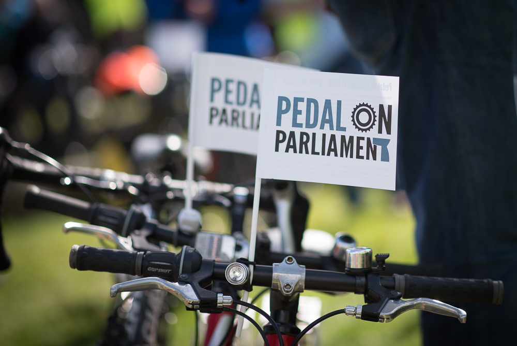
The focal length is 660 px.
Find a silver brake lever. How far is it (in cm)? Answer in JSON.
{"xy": [411, 305], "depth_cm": 84.7}
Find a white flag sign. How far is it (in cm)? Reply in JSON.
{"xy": [329, 128], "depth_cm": 90.1}
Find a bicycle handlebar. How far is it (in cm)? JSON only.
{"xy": [264, 276], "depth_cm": 89.0}
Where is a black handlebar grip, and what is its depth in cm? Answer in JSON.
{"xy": [86, 210], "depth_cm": 106.4}
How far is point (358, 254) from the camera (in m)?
0.90
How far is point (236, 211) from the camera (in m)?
1.19
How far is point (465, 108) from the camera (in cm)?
129.4
